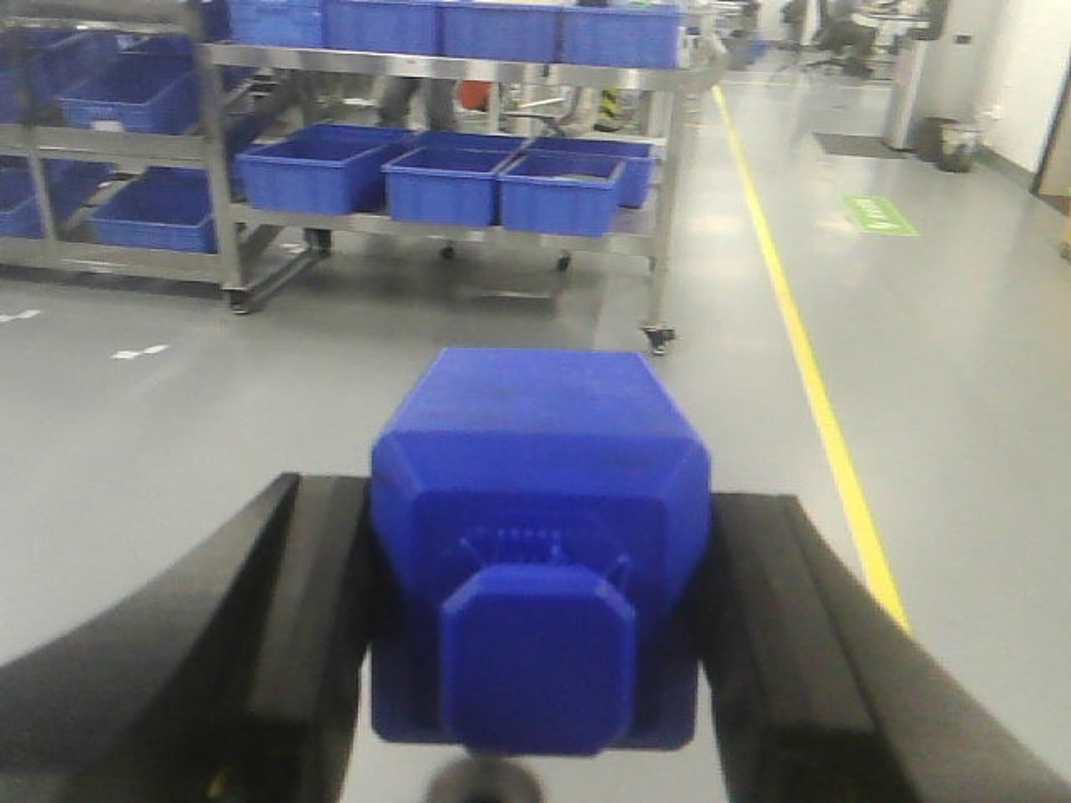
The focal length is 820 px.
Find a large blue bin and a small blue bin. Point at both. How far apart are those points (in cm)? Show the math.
Large blue bin: pixel (541, 477), depth ≈ 9.3 cm
Small blue bin: pixel (437, 184), depth ≈ 240.7 cm
Offset in the image plane ≈ 58.7 cm
Depth offset = 240.7 - 9.3 = 231.4 cm
Total distance = √(offset in the image plane² + depth offset²) = √(58.7² + 231.4²) = 238.7 cm
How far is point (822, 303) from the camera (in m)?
2.998
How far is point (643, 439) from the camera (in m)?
0.101
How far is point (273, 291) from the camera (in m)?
2.874
